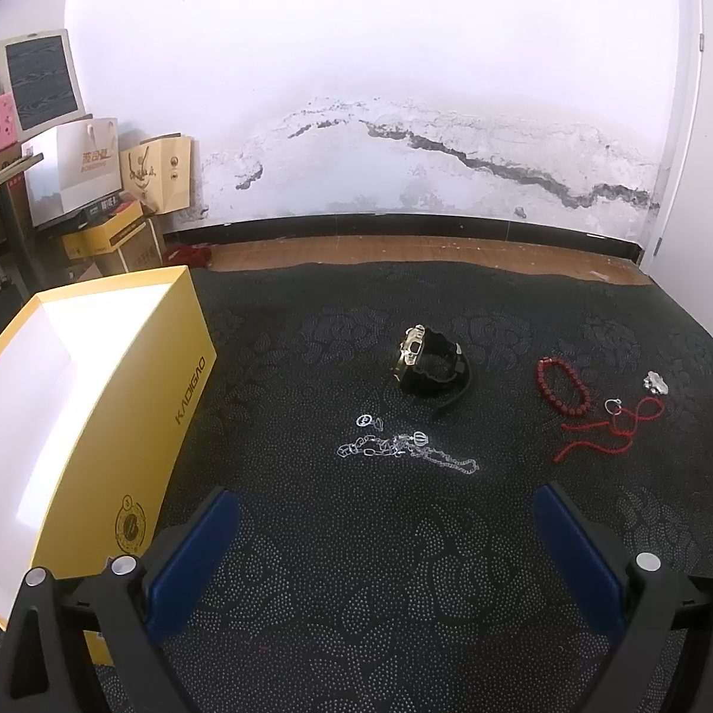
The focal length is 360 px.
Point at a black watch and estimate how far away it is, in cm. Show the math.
Position in the image: (415, 381)
Opposite edges: (401, 342), (462, 394)
Span in the image = sqrt((462 - 401)**2 + (394 - 342)**2) = 80 px
True span ~ 7.0 cm
Distance = focal length * true span / span in the image = 360 * 7.0 / 80 = 31.5 cm
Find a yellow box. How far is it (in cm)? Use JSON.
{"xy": [136, 357], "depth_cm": 20.7}
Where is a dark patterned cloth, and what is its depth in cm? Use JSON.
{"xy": [386, 616], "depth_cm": 19.3}
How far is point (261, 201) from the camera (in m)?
1.422
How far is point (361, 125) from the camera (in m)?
1.207
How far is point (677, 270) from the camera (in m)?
1.265
